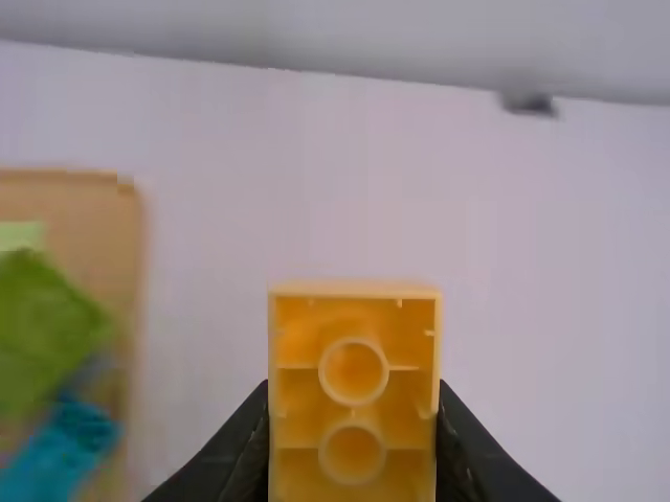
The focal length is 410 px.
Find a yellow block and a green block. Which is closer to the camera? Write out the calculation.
Yellow block: pixel (354, 392), depth: about 7.7 cm
Green block: pixel (44, 331), depth: about 21.2 cm
Depths: 7.7 < 21.2
Answer: yellow block
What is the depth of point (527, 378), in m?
0.287
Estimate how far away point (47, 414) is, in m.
0.197
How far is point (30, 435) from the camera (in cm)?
19.4
